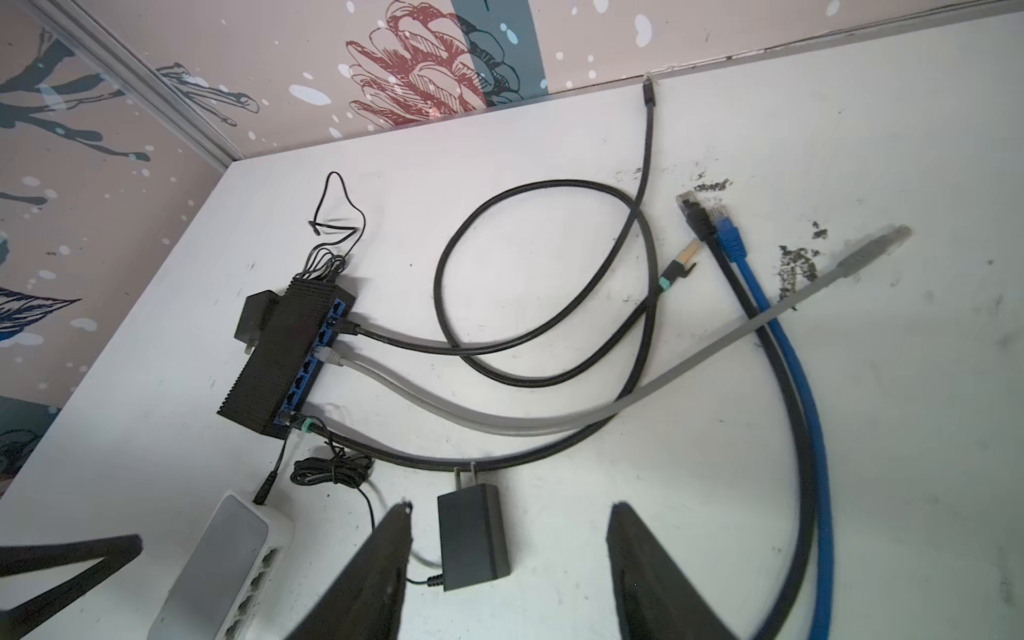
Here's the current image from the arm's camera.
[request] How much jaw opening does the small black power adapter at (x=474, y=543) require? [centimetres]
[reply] I'd estimate 4 cm.
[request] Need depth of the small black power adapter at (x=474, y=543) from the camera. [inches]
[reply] Depth: 8 in.
